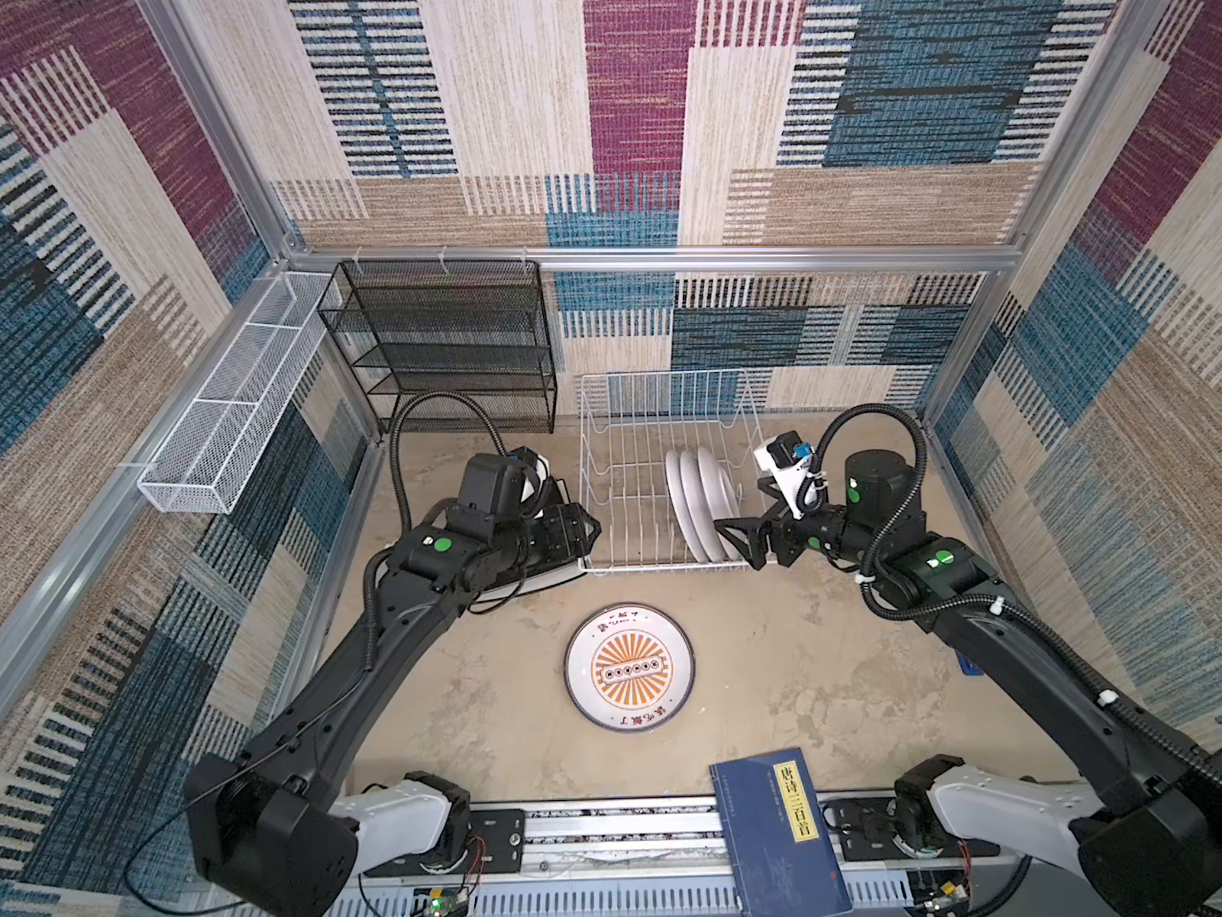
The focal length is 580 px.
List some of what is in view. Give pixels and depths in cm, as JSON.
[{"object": "black mesh shelf rack", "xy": [435, 346], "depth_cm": 111.7}]
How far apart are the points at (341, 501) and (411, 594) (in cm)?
74.6
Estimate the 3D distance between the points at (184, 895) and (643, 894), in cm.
57.0
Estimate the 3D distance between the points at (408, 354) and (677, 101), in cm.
66.3
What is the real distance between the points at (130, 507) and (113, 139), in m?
0.41
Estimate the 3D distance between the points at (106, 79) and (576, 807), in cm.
102.5
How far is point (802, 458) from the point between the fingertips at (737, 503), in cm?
13.6
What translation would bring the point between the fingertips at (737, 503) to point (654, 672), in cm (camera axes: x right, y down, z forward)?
-10.2, 26.3, 13.5
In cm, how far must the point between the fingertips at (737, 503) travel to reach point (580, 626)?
34.7
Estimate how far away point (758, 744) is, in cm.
82.8
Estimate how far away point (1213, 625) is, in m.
0.66
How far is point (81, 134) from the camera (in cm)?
60.4
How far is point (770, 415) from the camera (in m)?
1.26
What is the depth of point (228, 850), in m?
0.42
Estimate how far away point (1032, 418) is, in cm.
95.4
